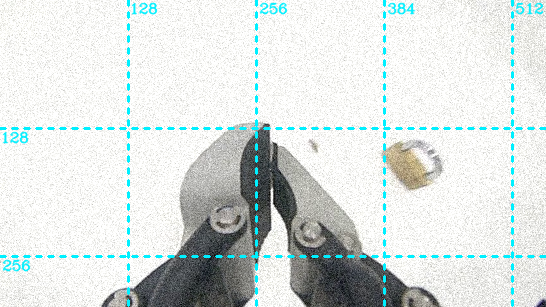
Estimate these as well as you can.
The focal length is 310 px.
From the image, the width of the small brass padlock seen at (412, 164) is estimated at 4.1cm.
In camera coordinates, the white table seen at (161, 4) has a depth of 31.3cm.
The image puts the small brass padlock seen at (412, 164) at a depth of 26.2cm.
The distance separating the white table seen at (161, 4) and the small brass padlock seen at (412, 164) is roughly 29.4cm.
